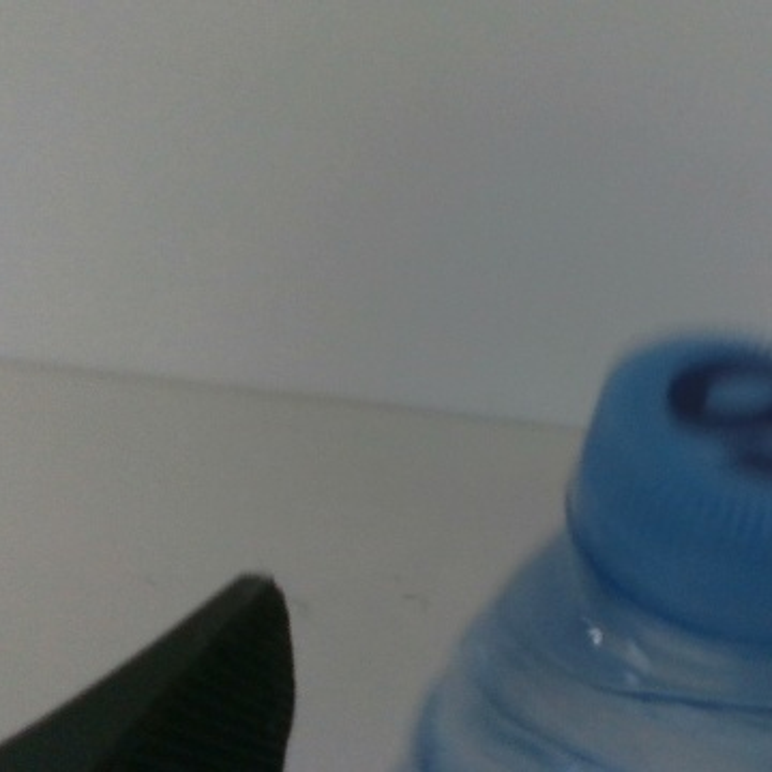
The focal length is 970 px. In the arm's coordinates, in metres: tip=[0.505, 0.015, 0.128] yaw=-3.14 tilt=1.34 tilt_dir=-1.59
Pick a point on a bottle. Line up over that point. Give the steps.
Bottle: pixel (734, 535)
Spot straight below the gripper: below the picture
Offset right in the picture ~ 0.070 m
Offset up in the picture ~ 0.153 m
Picture right, in the arm's axes = (cos(yaw), sin(yaw)) = (cos(-3.14), sin(-3.14)) = (-1.000, -0.002)
Picture up, in the arm's axes = (-sin(yaw), cos(yaw)) = (0.002, -1.000)
Move = offset right * picture right + offset up * picture up = 0.070 * (-1.000, -0.002) + 0.153 * (0.002, -1.000) = (-0.070, -0.153) m
New position = tip + move = (0.505, 0.015) + (-0.070, -0.153) = (0.435, -0.138) m
Length of the move = sqrt((-0.070)**2 + (-0.153)**2) = 0.168 m
Already lined up (within 0.02 m)? 0.168 >= 0.02, so no
